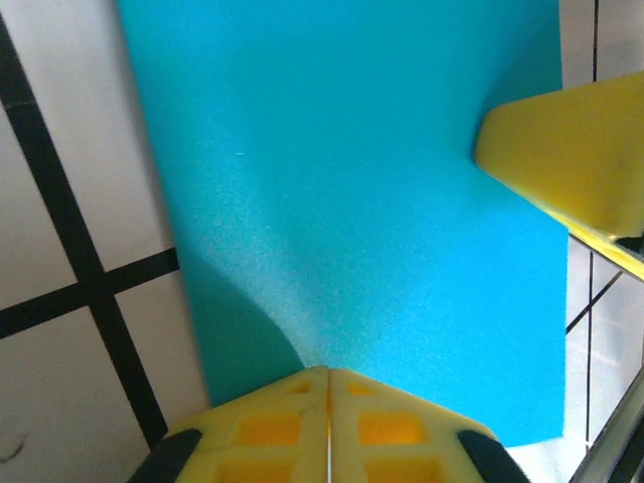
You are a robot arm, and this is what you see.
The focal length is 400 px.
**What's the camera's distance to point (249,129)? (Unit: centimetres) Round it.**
7

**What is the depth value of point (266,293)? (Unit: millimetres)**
81

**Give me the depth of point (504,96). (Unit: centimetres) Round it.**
11

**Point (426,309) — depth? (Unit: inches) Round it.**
4

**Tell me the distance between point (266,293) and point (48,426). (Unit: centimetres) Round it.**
4

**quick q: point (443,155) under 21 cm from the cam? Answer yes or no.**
yes

